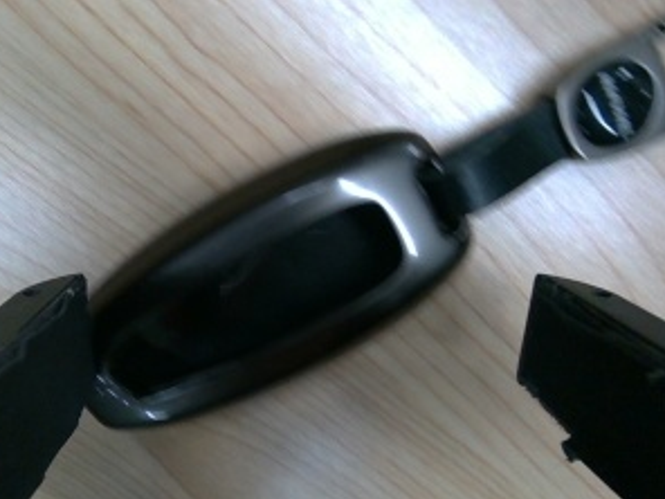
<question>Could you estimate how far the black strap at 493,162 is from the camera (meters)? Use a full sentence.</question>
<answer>The black strap at 493,162 lies at roughly 0.09 meters from the camera.</answer>
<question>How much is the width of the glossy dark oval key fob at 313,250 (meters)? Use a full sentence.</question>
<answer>The estimated width of the glossy dark oval key fob at 313,250 is 0.04 meters.</answer>
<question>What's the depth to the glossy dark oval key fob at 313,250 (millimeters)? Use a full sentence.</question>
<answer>In this image, the depth of the glossy dark oval key fob at 313,250 is roughly 96 millimeters.</answer>
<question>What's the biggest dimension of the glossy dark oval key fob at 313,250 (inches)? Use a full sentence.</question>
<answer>The longest measurement of the glossy dark oval key fob at 313,250 is around 3 inches.</answer>
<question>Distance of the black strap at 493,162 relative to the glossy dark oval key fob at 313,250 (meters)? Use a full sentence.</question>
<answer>The straight-line distance between the glossy dark oval key fob at 313,250 and the black strap at 493,162 is 0.04 meters.</answer>
